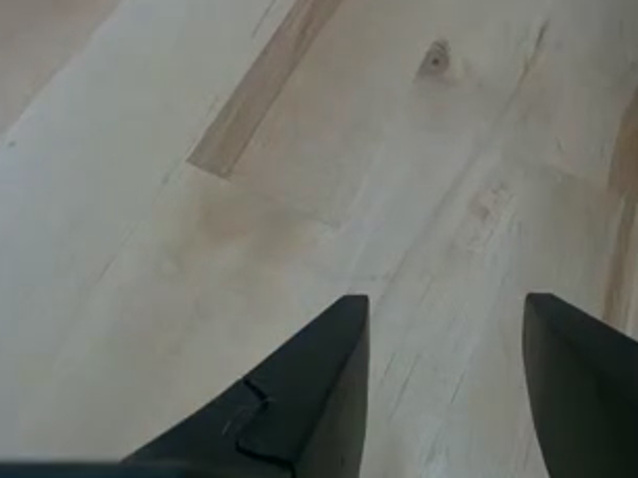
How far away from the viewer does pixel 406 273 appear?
171 millimetres

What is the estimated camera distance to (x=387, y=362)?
16.0 centimetres

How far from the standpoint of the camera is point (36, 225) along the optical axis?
168 mm

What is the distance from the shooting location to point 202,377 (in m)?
0.155

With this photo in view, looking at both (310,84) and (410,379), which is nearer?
(410,379)

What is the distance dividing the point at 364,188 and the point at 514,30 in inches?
3.23

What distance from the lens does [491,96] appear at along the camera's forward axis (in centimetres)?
19.9

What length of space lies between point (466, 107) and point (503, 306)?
6.3 centimetres

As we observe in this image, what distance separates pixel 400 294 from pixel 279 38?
8.7 centimetres

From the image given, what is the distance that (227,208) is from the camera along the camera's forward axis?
175 millimetres

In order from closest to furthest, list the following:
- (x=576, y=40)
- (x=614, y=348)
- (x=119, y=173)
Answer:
(x=614, y=348) → (x=119, y=173) → (x=576, y=40)

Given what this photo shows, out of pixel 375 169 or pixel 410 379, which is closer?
pixel 410 379

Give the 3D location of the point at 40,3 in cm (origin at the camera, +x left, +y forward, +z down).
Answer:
(8.0, 19.9, -6.8)

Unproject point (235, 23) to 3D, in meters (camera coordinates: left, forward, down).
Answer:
(0.025, 0.203, -0.065)

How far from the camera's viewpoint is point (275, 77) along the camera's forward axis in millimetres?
195

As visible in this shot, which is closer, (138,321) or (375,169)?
(138,321)

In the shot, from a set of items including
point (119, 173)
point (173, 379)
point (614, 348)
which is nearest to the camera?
point (614, 348)

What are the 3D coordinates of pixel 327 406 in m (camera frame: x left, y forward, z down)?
(-0.001, 0.069, 0.017)

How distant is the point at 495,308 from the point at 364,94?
0.073 meters

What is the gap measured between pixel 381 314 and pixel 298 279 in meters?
0.022

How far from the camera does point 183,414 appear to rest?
0.498 ft

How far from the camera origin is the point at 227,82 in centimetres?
19.2

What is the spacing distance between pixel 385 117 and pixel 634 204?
77 mm
